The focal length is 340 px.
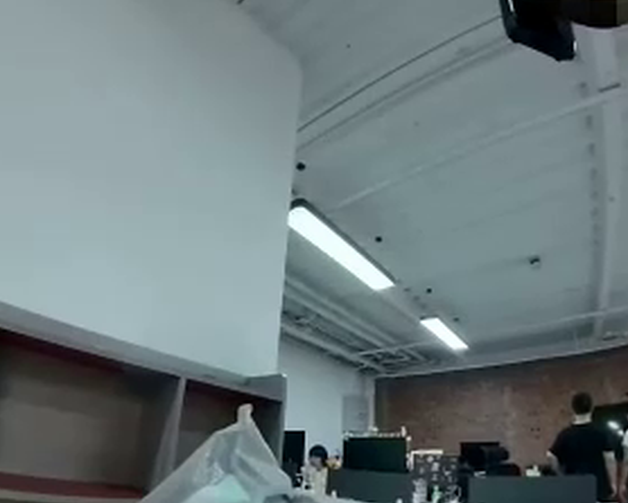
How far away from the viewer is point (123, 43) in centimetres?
82.6

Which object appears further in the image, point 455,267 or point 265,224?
point 455,267

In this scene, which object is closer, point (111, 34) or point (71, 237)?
point (71, 237)

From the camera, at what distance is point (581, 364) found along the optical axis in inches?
156.97

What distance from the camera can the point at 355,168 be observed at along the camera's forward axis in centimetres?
239.6

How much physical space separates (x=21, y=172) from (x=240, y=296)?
57.2 cm

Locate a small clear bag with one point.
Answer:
(204, 465)

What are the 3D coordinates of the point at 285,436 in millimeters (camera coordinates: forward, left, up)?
(3211, 279, -1946)

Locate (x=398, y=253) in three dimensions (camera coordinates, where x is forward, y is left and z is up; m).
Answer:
(3.258, -0.809, -0.010)

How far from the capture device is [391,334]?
4956 mm

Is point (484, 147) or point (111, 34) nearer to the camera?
point (111, 34)

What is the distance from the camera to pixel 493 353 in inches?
188.46

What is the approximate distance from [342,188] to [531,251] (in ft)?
6.408

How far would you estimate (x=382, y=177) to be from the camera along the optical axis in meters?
2.464

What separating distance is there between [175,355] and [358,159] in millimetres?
1968

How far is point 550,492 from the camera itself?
1557mm

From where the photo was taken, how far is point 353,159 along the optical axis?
2.333 meters

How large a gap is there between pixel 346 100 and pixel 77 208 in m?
1.692
